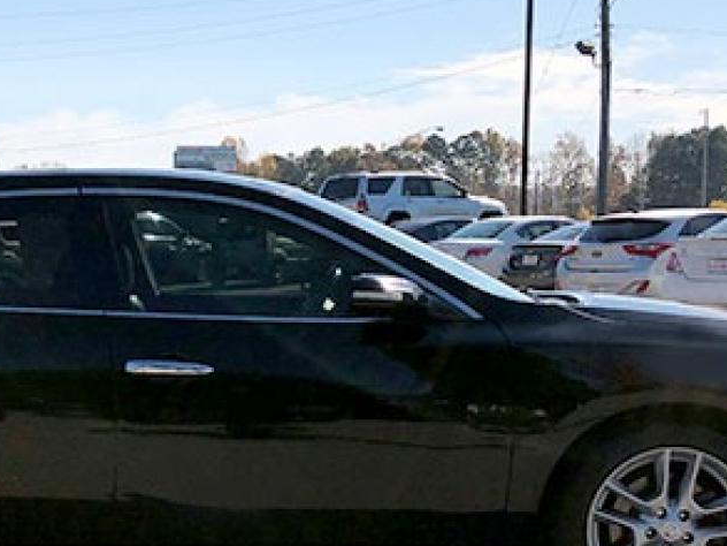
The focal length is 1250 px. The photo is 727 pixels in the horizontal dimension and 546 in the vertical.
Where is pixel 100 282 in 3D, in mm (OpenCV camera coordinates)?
(-909, 30, 4297)

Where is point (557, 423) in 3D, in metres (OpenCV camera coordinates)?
(0.65, 0.51, 4.37)

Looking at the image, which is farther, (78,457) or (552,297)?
(552,297)

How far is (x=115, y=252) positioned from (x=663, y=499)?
6.82 ft

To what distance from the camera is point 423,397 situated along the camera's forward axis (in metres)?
4.30

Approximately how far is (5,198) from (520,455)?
2011 mm

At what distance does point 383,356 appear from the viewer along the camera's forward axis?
432 cm

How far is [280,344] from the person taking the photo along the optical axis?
14.0 ft

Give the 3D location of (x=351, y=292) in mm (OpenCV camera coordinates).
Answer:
(-44, 66, 4332)

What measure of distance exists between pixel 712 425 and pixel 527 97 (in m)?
35.0

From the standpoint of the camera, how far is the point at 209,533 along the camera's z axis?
4.20m

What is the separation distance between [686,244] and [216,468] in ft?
34.1

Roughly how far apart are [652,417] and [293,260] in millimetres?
1345

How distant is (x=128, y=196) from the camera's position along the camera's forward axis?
14.6 ft

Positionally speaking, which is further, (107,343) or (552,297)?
(552,297)

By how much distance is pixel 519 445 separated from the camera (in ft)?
14.3

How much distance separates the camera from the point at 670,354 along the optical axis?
14.5 ft

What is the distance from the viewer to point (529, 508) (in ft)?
14.4

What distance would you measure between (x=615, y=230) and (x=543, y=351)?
11.9 meters

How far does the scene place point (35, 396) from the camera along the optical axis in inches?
162
